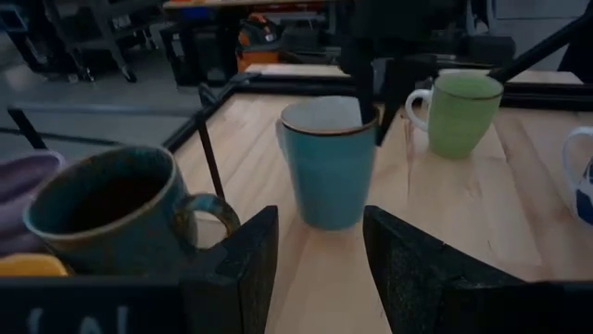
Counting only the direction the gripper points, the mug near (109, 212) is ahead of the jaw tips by 0.126 m.
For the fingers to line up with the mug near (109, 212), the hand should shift 0.170 m left.
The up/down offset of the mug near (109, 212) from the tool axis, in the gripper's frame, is 0.064 m down.
